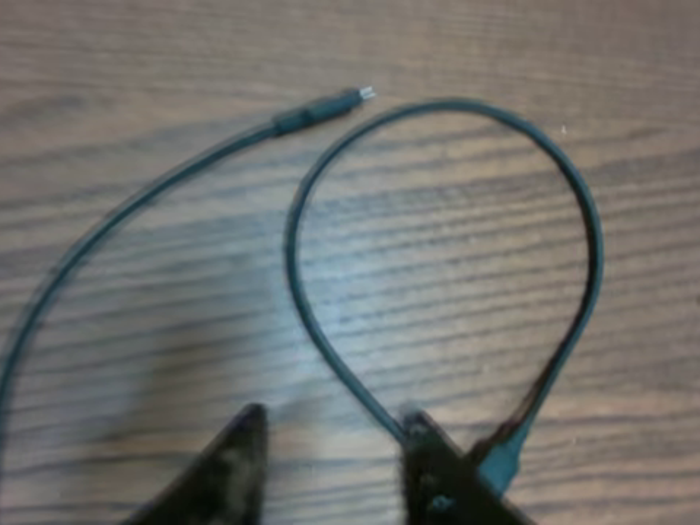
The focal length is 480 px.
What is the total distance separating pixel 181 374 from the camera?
6.22 inches

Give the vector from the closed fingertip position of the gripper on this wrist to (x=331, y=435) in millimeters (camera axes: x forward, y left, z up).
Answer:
(71, 4, -27)

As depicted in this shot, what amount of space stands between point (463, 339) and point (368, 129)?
9.2cm

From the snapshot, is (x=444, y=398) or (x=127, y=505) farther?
(x=444, y=398)

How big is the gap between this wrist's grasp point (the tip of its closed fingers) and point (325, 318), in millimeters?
80

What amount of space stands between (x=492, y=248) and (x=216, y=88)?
12.6 centimetres

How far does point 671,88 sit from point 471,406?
191 millimetres

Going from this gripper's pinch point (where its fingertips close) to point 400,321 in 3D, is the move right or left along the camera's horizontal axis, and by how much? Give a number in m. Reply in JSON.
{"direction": "right", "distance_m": 0.022}

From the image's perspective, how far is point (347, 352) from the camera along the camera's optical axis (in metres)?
0.173

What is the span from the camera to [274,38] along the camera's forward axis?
0.190 m

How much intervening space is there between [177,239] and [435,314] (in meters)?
0.100

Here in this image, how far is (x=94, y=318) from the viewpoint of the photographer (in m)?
0.155

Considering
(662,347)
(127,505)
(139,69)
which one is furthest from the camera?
(662,347)

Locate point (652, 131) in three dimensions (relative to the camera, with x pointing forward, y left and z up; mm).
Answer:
(229, -146, 63)

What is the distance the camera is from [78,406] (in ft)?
0.487

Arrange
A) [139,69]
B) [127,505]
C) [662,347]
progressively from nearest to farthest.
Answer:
1. [127,505]
2. [139,69]
3. [662,347]

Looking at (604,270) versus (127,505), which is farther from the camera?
(604,270)

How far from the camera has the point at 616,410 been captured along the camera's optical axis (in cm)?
19.6

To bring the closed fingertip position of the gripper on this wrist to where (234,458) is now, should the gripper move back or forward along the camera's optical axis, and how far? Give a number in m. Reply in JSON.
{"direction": "back", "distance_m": 0.022}

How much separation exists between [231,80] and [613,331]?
188mm

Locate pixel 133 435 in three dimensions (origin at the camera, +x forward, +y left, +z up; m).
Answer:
(0.151, 0.070, -0.056)

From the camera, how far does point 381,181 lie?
0.621 feet

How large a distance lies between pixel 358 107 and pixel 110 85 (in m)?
0.094

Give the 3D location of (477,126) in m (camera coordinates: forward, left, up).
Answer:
(0.205, -0.055, 0.059)

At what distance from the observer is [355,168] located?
188mm

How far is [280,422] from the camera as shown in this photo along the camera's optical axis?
16.3 centimetres

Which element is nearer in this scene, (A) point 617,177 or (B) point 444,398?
(B) point 444,398
